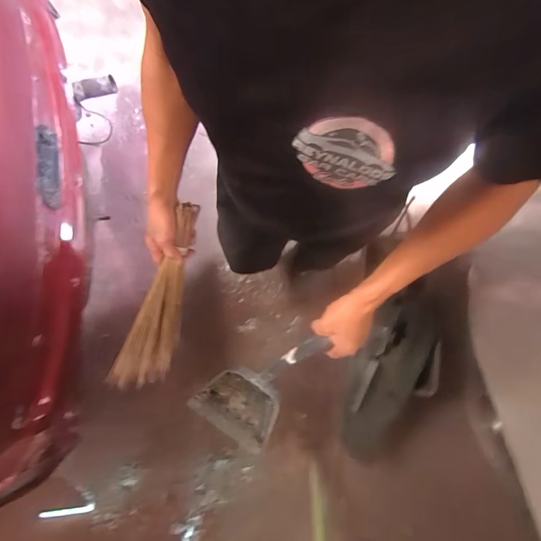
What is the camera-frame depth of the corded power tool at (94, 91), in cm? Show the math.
Edges: (73, 93), (115, 82)
Real size parallel to the image plane ~ 16.4 cm
Size in the image = sqrt((115 - 73)**2 + (93 - 82)**2) = 43 px
Focal length ~ 320 px
Depth = focal length * real size / size in the image = 320 * 16.4 / 43 = 122.0 cm
